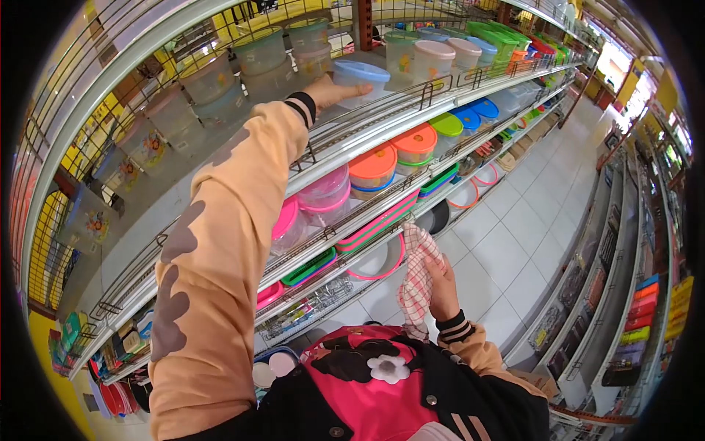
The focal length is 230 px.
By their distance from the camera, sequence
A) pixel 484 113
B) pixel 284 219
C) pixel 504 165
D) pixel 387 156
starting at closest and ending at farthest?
pixel 284 219 < pixel 387 156 < pixel 484 113 < pixel 504 165

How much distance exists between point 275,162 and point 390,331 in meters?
0.399

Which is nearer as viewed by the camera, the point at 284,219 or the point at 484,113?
the point at 284,219

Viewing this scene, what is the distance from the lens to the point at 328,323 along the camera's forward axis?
1.296 meters

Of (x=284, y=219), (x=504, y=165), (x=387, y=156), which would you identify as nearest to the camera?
(x=284, y=219)

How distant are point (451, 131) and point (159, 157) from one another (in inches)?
32.74

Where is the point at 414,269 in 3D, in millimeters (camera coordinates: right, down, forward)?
(105, 89, 392)

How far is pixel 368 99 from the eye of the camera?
349 mm

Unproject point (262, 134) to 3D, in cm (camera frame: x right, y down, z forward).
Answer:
(-10.4, -9.5, 22.3)

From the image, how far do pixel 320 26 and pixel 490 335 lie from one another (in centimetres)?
179.6

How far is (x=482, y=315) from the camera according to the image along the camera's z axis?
4.169ft

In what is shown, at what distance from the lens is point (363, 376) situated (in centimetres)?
21.7

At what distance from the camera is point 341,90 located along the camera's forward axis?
302 millimetres

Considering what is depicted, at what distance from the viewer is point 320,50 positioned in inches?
17.30

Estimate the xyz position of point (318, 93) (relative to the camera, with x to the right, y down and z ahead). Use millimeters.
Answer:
(-53, -177, 278)

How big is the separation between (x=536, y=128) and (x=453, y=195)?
1.560 m

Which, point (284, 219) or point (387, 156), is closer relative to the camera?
point (284, 219)

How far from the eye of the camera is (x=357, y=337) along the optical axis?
12.92 inches

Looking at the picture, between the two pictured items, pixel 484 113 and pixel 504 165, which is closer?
pixel 484 113

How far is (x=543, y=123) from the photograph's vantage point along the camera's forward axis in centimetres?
169.6

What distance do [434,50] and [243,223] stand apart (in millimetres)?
454

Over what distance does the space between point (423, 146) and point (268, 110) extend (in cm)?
50.4

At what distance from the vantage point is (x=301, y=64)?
467 mm
